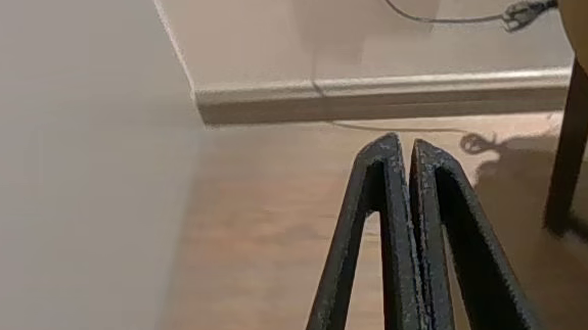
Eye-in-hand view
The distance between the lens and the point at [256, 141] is 104 centimetres.
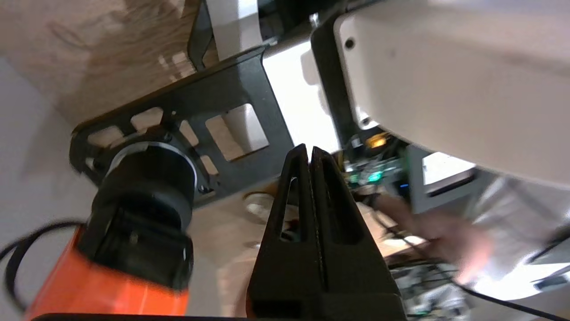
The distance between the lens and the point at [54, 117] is 78 centimetres.
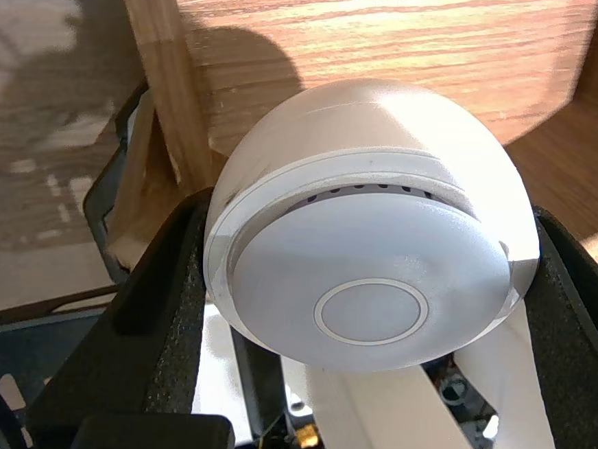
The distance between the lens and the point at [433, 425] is 20 centimetres.
